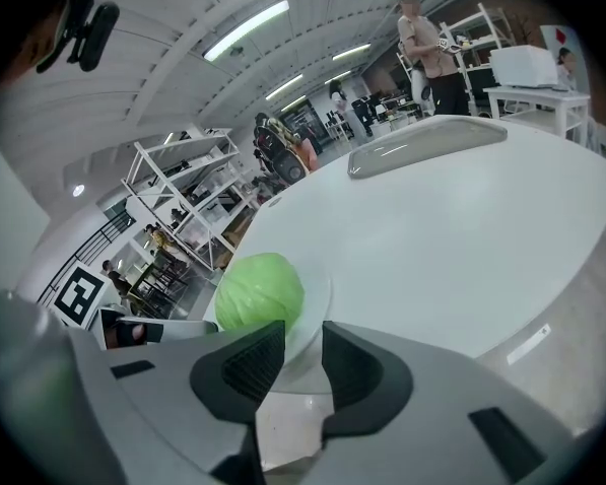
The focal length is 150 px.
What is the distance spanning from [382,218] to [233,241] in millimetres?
2138

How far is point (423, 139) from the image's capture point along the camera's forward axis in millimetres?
267

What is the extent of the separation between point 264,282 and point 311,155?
2.289 metres

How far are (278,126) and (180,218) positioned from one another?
160.9 cm

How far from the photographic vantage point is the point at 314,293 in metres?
0.158

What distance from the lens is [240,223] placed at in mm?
2060

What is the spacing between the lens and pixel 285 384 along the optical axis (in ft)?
0.328

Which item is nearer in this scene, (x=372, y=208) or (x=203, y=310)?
(x=372, y=208)

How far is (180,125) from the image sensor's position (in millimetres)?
2090

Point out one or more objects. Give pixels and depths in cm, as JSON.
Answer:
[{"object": "cabbage", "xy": [260, 290], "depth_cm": 11.5}, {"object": "tray", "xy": [425, 141], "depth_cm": 25.4}, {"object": "dish", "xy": [322, 294], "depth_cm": 15.1}]

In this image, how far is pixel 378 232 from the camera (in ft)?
0.558

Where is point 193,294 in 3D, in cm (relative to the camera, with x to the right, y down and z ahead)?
(-151.7, 71.9, 179.5)

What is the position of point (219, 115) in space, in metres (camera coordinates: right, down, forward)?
(-2.201, -3.400, 3.096)

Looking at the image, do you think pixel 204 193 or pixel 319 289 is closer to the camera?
pixel 319 289

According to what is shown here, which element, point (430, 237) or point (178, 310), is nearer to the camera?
point (430, 237)

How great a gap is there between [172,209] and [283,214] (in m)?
1.907

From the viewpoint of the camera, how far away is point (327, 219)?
254mm

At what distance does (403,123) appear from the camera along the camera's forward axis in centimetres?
234.5
